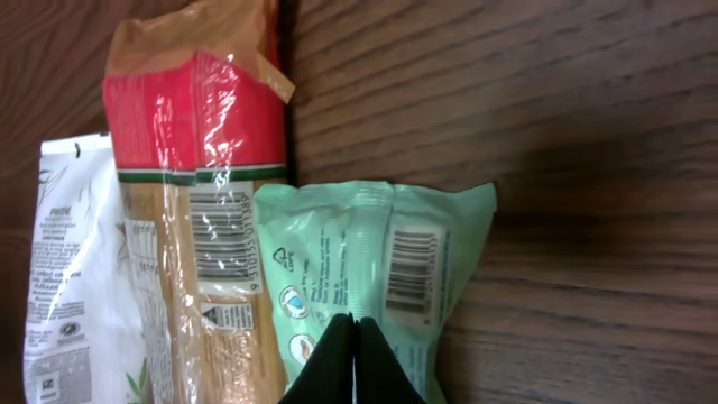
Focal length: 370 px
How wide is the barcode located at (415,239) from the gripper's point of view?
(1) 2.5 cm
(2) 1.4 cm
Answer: (2)
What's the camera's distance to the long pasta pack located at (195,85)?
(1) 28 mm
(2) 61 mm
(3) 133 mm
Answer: (3)
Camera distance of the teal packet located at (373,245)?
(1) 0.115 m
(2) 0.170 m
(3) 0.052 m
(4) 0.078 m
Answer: (1)
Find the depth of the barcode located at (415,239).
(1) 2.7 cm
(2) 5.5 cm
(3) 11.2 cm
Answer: (3)
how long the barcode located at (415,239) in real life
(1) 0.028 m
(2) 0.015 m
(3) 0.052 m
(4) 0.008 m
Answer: (1)
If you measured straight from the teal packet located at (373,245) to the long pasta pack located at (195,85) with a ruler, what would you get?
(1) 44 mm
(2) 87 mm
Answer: (2)
